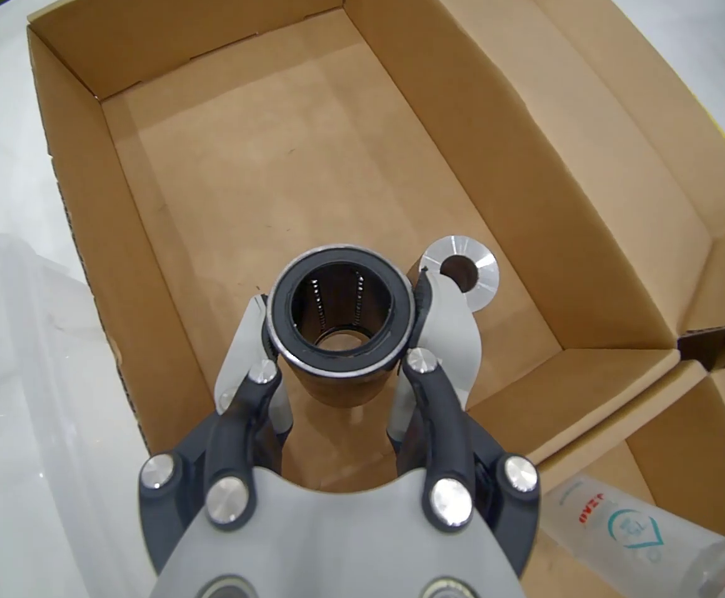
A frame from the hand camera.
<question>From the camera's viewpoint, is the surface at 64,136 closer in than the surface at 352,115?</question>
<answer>Yes.</answer>
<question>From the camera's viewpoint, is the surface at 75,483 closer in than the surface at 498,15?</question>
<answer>Yes.</answer>
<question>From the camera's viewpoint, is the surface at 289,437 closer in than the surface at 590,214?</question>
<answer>No.</answer>
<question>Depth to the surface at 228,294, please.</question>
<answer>Approx. 180 mm.</answer>
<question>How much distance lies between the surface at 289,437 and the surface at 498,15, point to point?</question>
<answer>Approx. 292 mm.</answer>
